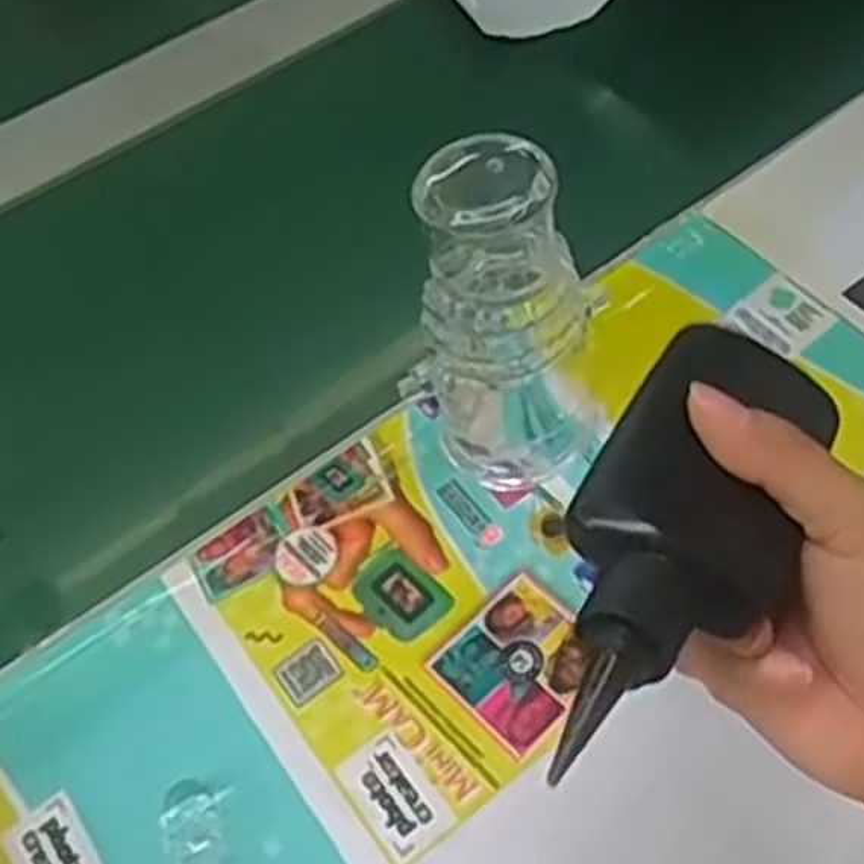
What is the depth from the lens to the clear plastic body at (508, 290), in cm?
49.3
